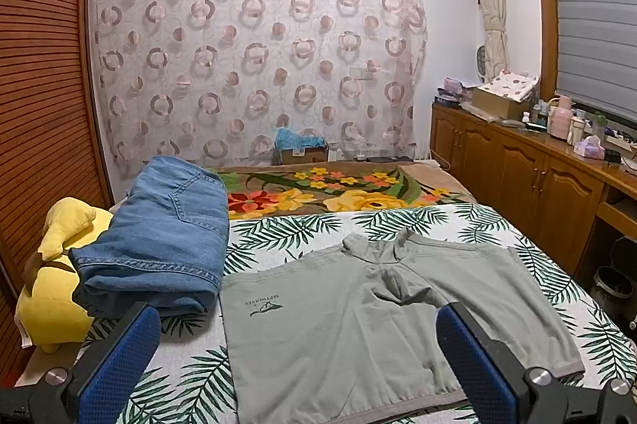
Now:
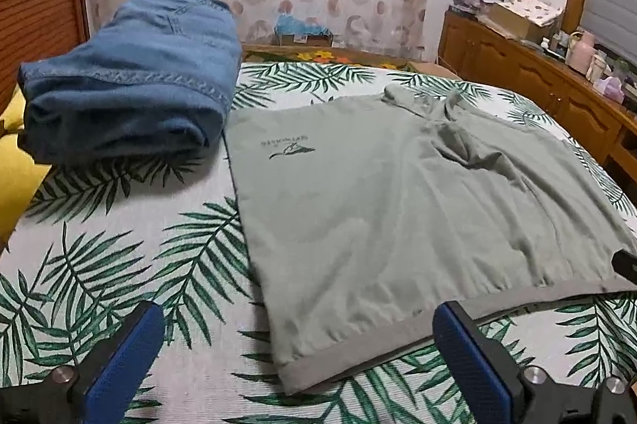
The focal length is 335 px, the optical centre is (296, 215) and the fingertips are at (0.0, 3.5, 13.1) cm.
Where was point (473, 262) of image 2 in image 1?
[385, 382]
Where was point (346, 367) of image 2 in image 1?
out of view
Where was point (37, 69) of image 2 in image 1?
[85, 257]
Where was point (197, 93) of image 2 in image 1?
[196, 278]
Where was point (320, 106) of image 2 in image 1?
[291, 264]
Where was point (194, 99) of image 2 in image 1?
[194, 284]
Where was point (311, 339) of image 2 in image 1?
out of view
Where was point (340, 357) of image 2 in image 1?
out of view
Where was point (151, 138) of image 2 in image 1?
[169, 308]
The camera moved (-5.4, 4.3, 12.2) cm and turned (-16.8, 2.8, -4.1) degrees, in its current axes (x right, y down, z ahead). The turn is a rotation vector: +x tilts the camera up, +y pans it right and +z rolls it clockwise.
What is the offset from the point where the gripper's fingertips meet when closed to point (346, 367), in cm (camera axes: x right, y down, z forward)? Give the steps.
Match in image 1: out of view, so can't triangulate
Depth by eye ≈ 13.8 cm
Right of the camera ≈ 2.2 cm
Down from the camera ≈ 6.8 cm
From the fingertips = (right, down, depth) − fingertips = (2.2, 6.8, 13.8) − (0.0, 3.5, 13.1) = (2.2, 3.3, 0.7) cm
Between the fingers? no
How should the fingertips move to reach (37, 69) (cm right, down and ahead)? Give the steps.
Match in image 1: (85, 257)
Lens distortion: too large to triangulate
Depth by eye ≈ 16.4 cm
Right of the camera ≈ -18.2 cm
Down from the camera ≈ -10.3 cm
From the fingertips = (right, down, depth) − fingertips = (-18.2, -10.3, 16.4) − (0.0, 3.5, 13.1) = (-18.2, -13.8, 3.3) cm
Between the fingers? no
